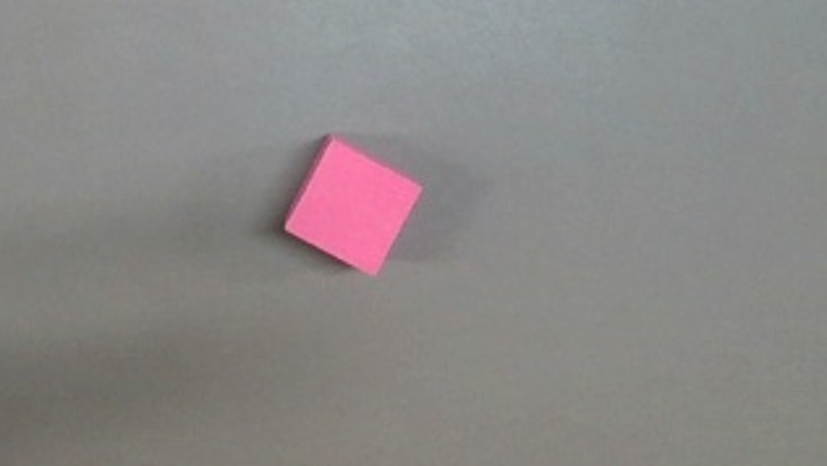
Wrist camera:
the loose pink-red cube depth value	58.4 centimetres
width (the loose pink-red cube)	6.2 centimetres
